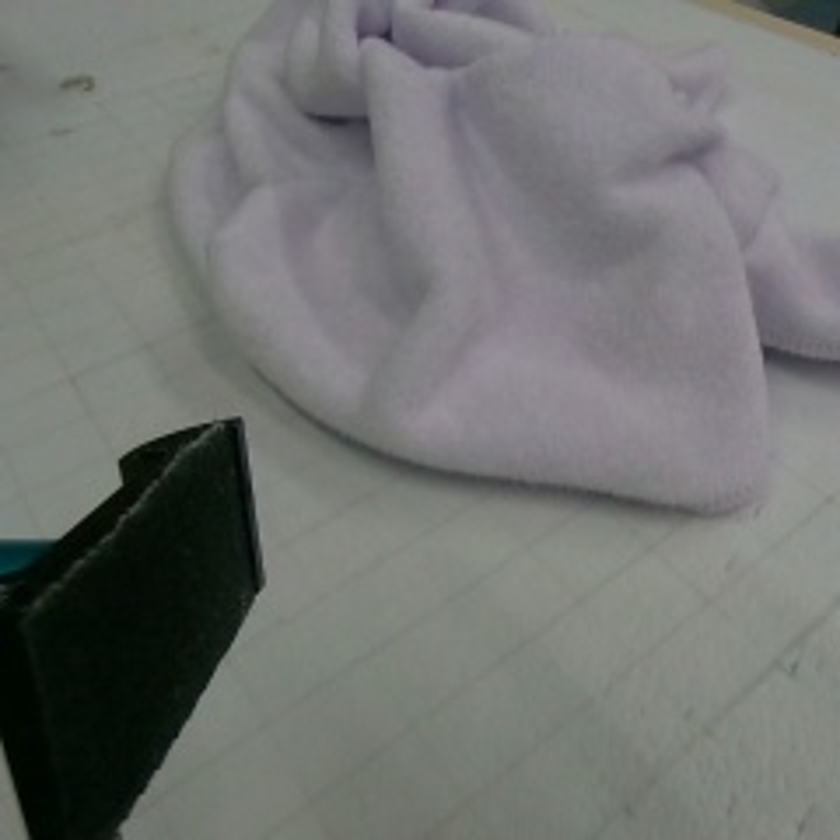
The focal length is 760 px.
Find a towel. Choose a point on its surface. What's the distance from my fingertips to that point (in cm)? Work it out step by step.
Where the fingertips would meet: pixel (576, 477), depth ≈ 11.2 cm
Towel: pixel (547, 264), depth ≈ 21.7 cm
Ahead = object depth − fingertip depth = 21.7 − 11.2 = 10.5 cm
Right of the fingertips ≈ 0.0 cm
Down from the fingertips ≈ -5.3 cm
Distance = √(ahead² + right² + down²) = √(10.5² + 0.0² + (-5.3)²) = 11.8 cm
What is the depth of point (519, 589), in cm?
18.1
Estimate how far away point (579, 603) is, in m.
0.179
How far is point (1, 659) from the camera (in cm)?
5.7
